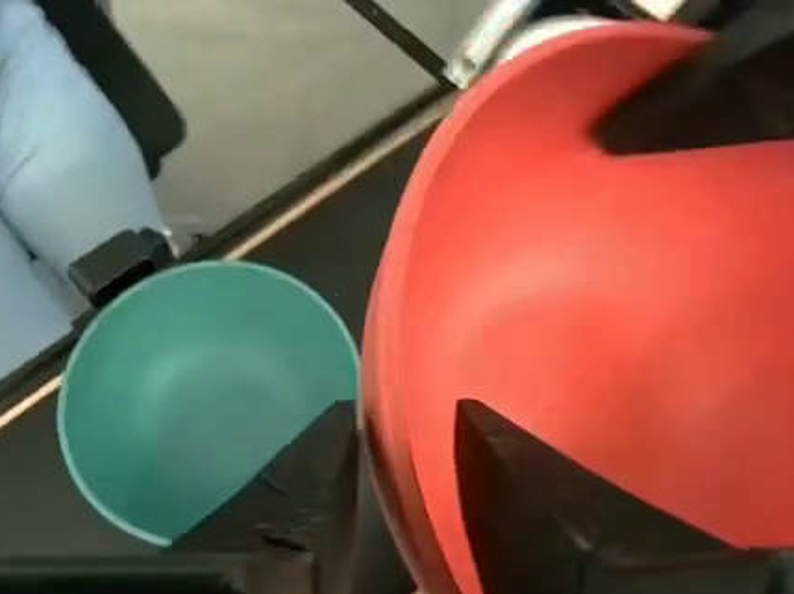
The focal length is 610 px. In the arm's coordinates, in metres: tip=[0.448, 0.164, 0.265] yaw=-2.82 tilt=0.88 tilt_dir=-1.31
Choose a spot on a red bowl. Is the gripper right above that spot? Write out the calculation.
Red bowl: pixel (687, 304)
Going straight down, the gripper lands at: (403, 462)
Error right in the picture: about 0.083 m
Error up in the picture: about 0.050 m
Picture right, in the arm's axes = (cos(yaw), sin(yaw)) = (cos(-2.82), sin(-2.82)) = (-0.949, -0.316)
Picture up, in the arm's axes = (-sin(yaw), cos(yaw)) = (0.316, -0.949)
Move = error right * picture right + error up * picture up = 0.083 * (-0.949, -0.316) + 0.050 * (0.316, -0.949) = (-0.063, -0.074) m
Target = tip + move = (0.448, 0.164) + (-0.063, -0.074) = (0.385, 0.090) m
Length of the move = sqrt((-0.063)^2 + (-0.074)^2) = 0.097 m
Lined up (within 0.02 m)? 0.097 >= 0.02, so no
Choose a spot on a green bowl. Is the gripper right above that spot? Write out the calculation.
Green bowl: pixel (213, 359)
Going straight down, the gripper lands at: (403, 462)
Error right in the picture: about -0.081 m
Error up in the picture: about 0.125 m
Picture right, in the arm's axes = (cos(yaw), sin(yaw)) = (cos(-2.82), sin(-2.82)) = (-0.949, -0.316)
Picture up, in the arm's axes = (-sin(yaw), cos(yaw)) = (0.316, -0.949)
Move = error right * picture right + error up * picture up = -0.081 * (-0.949, -0.316) + 0.125 * (0.316, -0.949) = (0.116, -0.093) m
Target = tip + move = (0.448, 0.164) + (0.116, -0.093) = (0.564, 0.071) m
Length of the move = sqrt(0.116^2 + (-0.093)^2) = 0.149 m
Lined up (within 0.02 m)? 0.149 >= 0.02, so no
